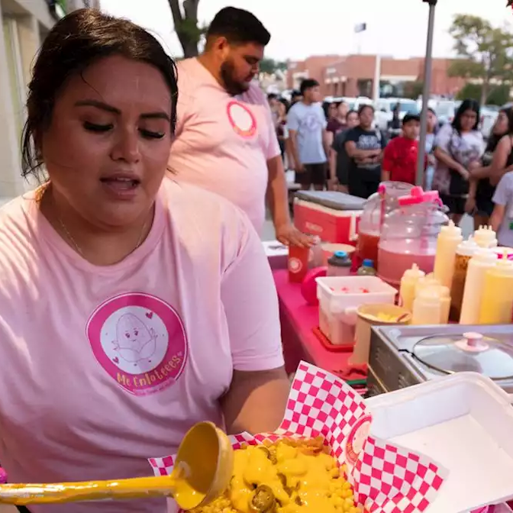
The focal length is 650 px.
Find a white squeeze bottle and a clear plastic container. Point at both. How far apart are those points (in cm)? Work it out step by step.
White squeeze bottle: at (475, 285), depth ≈ 142.9 cm
Clear plastic container: at (411, 234), depth ≈ 198.1 cm
Gap in the image plane ≈ 15.3 cm
Depth gap = 198.1 − 142.9 = 55.2 cm
Straight-line distance = √(gap in the image plane² + depth gap²) = √(15.3² + 55.2²) = 57.3 cm
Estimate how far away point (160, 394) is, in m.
1.015
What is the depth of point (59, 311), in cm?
95.3
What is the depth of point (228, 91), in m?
2.262
